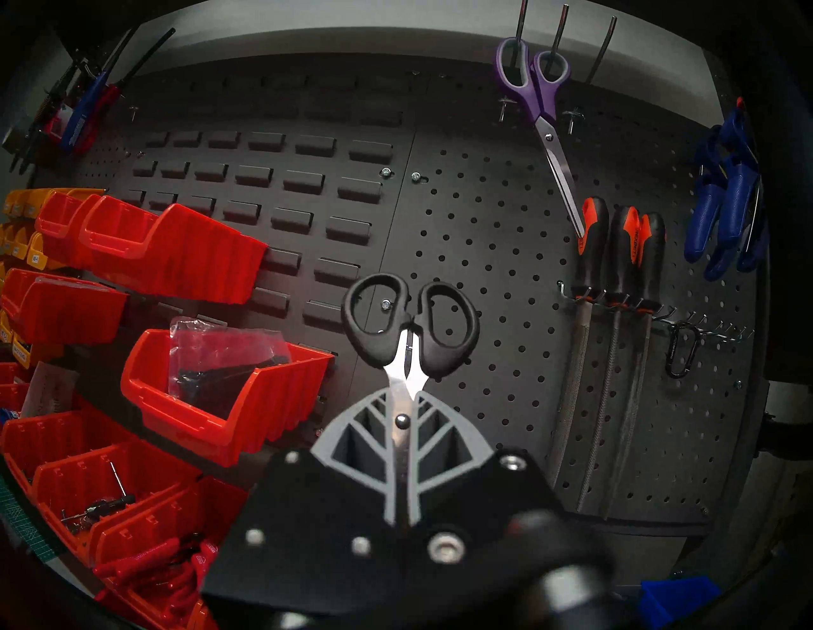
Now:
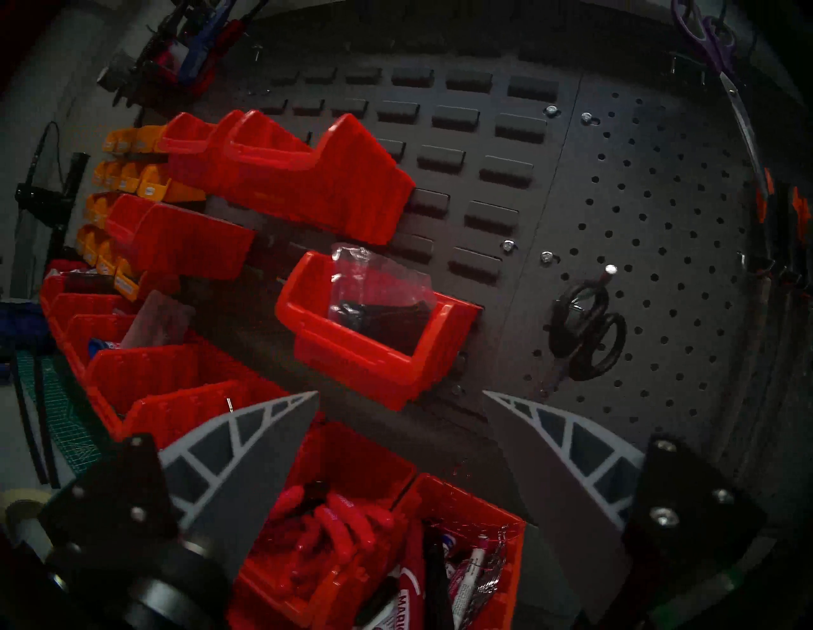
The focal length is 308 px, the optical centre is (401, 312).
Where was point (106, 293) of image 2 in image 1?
[8, 361]
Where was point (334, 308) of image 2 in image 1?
[174, 378]
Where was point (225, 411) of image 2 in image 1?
[110, 473]
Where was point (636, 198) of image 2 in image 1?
[459, 247]
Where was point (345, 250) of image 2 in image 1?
[182, 324]
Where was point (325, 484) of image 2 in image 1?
[201, 534]
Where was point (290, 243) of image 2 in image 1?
[159, 303]
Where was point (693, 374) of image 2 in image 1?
[523, 394]
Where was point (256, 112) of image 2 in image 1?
[107, 197]
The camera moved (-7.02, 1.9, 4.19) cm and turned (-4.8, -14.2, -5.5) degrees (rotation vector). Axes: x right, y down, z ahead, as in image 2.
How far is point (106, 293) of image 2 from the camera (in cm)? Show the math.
In image 1: (8, 361)
Lens distortion: too large to triangulate
Estimated depth: about 42.4 cm
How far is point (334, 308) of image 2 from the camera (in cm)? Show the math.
In image 1: (174, 378)
Lens distortion: too large to triangulate
Estimated depth: about 20.7 cm
